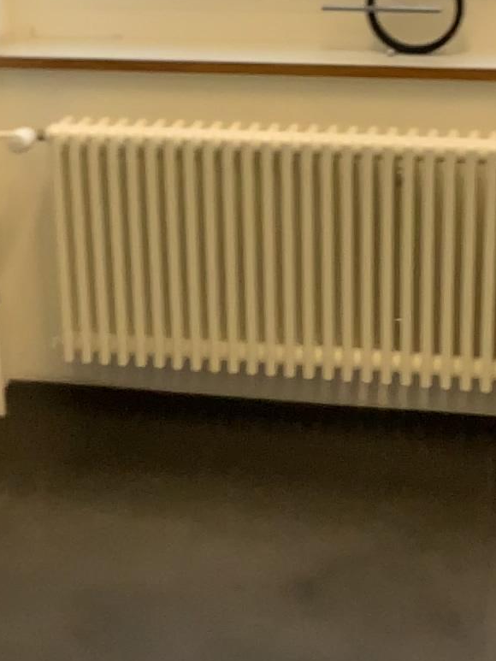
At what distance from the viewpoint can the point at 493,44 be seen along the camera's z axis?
3137 millimetres

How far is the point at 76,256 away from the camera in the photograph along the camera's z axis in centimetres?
330

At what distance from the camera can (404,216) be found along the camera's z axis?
311 centimetres

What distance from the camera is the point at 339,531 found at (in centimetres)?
298

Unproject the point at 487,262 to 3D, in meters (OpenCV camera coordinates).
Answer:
(0.54, -0.15, 3.13)

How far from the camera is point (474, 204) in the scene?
3.07 m

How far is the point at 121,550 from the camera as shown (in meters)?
2.93

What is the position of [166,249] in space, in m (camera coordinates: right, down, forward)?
(-0.19, -0.19, 3.24)

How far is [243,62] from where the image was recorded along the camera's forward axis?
3189 mm

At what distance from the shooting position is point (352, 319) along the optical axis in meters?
3.24

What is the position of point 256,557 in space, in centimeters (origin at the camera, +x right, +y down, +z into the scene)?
(2, 46, 290)

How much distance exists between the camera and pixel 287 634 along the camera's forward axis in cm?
267
